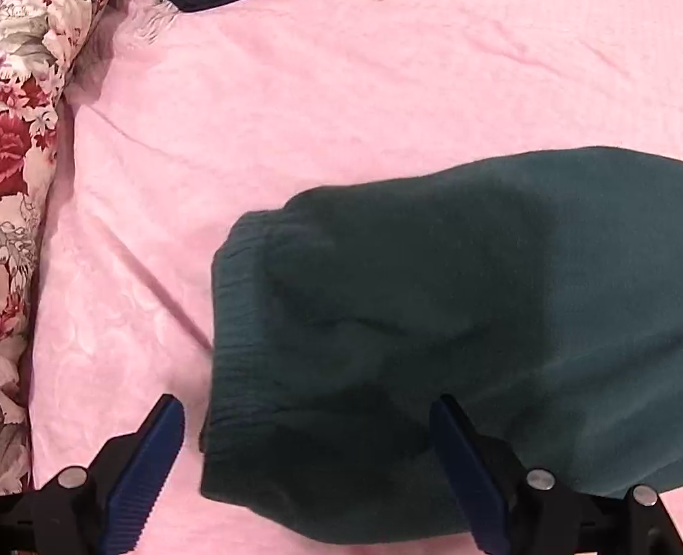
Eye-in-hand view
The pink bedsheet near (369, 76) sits 19 cm from the camera.
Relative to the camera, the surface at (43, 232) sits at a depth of 21 cm.
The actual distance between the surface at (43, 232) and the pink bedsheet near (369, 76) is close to 23 cm.
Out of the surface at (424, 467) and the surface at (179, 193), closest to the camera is the surface at (424, 467).
